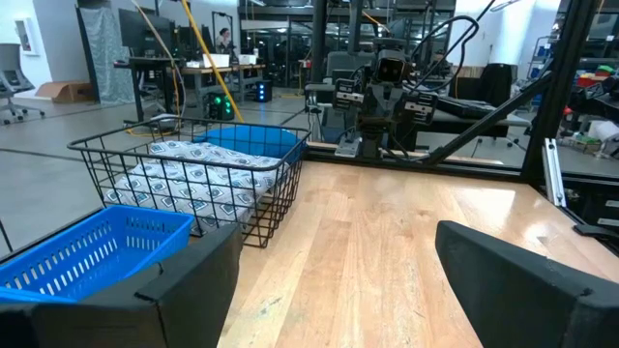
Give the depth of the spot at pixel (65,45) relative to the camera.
Somewhere near 4.52 m.

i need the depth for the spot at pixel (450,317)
It's about 0.32 m away.

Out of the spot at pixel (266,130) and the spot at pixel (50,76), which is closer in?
The spot at pixel (266,130) is in front.

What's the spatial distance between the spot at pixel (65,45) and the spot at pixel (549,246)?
I get 6.02 m.

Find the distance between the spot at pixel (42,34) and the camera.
Approximately 4.24 m.

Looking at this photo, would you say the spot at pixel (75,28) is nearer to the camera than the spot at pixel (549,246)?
No

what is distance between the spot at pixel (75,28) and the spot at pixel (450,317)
Around 6.13 m, point to point.

